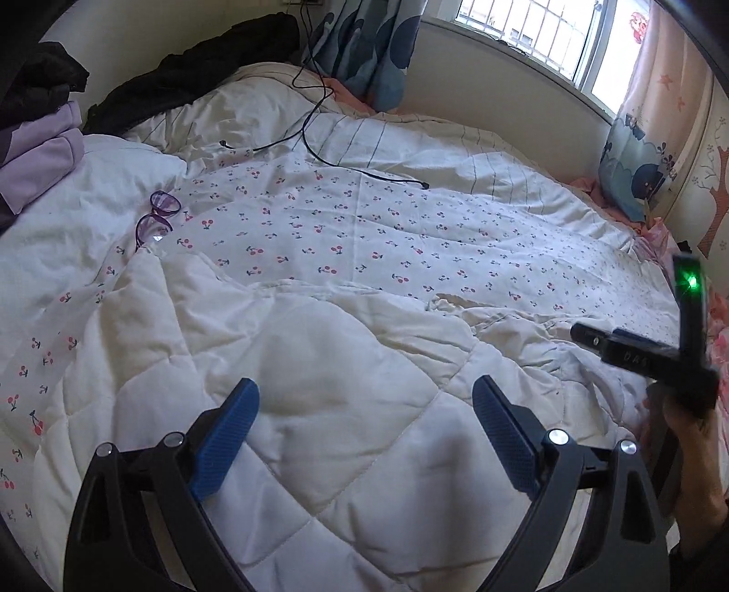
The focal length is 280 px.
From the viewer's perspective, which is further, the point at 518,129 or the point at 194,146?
the point at 518,129

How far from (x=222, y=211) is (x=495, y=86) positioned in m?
0.997

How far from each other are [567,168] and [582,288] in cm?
87.6

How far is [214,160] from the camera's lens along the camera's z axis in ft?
1.300

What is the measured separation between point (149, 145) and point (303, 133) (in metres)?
0.335

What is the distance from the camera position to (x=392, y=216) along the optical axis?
401mm

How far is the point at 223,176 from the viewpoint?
14.49 inches

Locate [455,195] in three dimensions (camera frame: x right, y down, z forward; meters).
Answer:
(0.184, -0.227, 0.522)

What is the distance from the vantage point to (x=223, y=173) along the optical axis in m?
0.376

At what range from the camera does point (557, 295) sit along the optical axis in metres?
0.345

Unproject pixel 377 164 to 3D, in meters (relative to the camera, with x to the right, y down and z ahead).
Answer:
(0.025, -0.286, 0.517)

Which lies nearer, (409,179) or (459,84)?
(409,179)

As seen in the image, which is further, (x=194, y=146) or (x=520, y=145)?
(x=520, y=145)

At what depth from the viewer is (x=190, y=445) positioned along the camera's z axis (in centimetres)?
6.8

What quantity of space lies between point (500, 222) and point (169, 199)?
0.558 metres

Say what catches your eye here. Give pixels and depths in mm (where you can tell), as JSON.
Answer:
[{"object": "large cream quilted garment", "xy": [328, 401]}, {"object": "blue pillow", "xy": [633, 168]}, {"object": "black cable", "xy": [305, 140]}, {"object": "green light", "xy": [690, 282]}, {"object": "cherry-print sheet", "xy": [364, 237], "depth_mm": 349}]

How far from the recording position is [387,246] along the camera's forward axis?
1.128 ft

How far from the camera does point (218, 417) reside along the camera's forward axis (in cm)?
8.4
